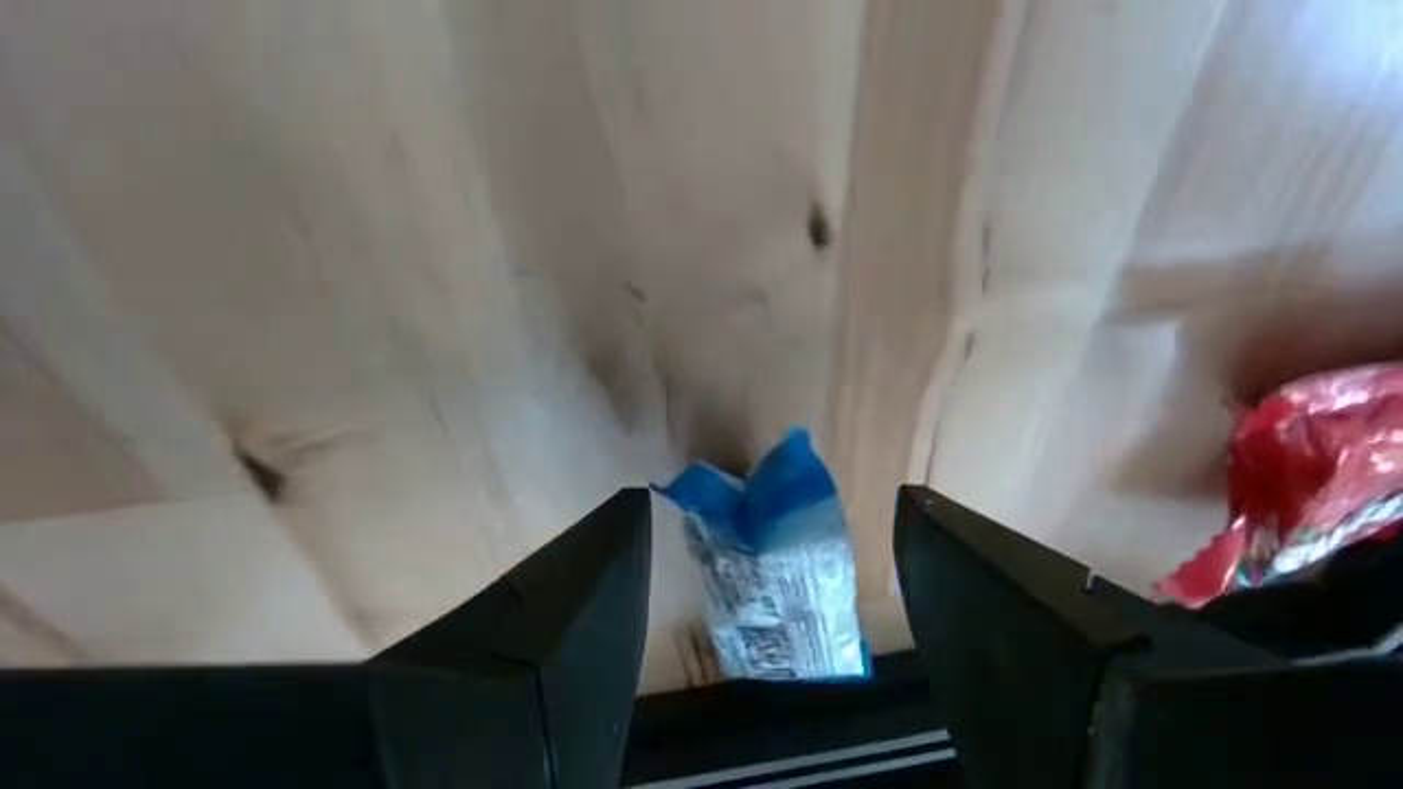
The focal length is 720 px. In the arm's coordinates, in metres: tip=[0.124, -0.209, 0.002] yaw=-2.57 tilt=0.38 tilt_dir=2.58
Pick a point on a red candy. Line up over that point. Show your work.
Red candy: at (1312, 474)
Spot straight below the gripper: (780, 503)
Offset right in the picture ~ 0.099 m
Offset up in the picture ~ -0.008 m (measured in the arm's xy plane; from this camera angle, the point appears above the landing spot)
Picture right, in the arm's axes = (cos(yaw), sin(yaw)) = (cos(-2.57), sin(-2.57)) = (-0.841, -0.541)
Picture up, in the arm's axes = (-sin(yaw), cos(yaw)) = (0.541, -0.841)
Move = offset right * picture right + offset up * picture up = 0.099 * (-0.841, -0.541) + (-0.008) * (0.541, -0.841) = (-0.088, -0.047) m
Target = tip + move = (0.124, -0.209) + (-0.088, -0.047) = (0.036, -0.256) m
Length of the move = sqrt((-0.088)**2 + (-0.047)**2) = 0.100 m
Lined up to begin with (within 0.02 m)? 0.100 >= 0.02, so no
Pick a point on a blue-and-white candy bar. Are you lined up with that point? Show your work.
Blue-and-white candy bar: at (763, 564)
Spot straight below the gripper: (780, 503)
Offset right in the picture ~ -0.003 m
Offset up in the picture ~ -0.011 m
Picture right, in the arm's axes = (cos(yaw), sin(yaw)) = (cos(-2.57), sin(-2.57)) = (-0.841, -0.541)
Picture up, in the arm's axes = (-sin(yaw), cos(yaw)) = (0.541, -0.841)
Move = offset right * picture right + offset up * picture up = -0.003 * (-0.841, -0.541) + (-0.011) * (0.541, -0.841) = (-0.003, 0.011) m
Target = tip + move = (0.124, -0.209) + (-0.003, 0.011) = (0.121, -0.198) m
Length of the move = sqrt((-0.003)**2 + 0.011**2) = 0.011 m
Lined up (within 0.02 m)? 0.011 < 0.02, so yes
